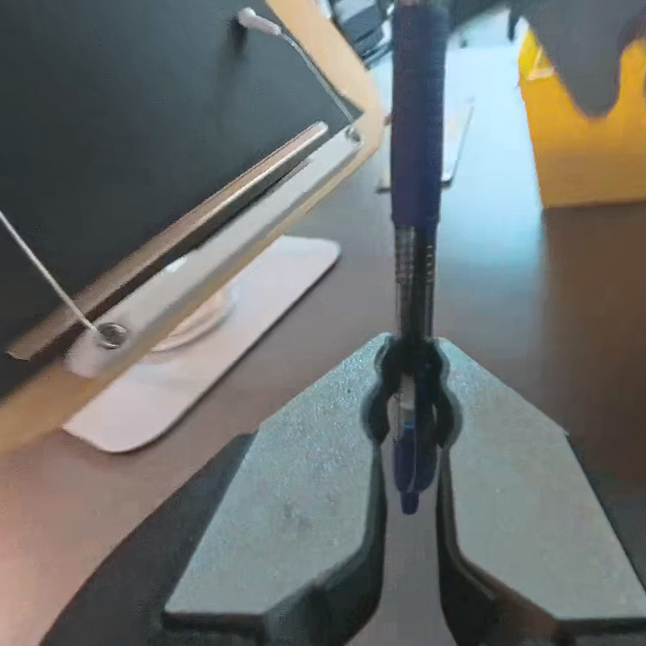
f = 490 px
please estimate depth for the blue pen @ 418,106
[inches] 3.9in
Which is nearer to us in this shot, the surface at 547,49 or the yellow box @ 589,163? the surface at 547,49
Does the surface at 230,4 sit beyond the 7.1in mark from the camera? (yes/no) yes
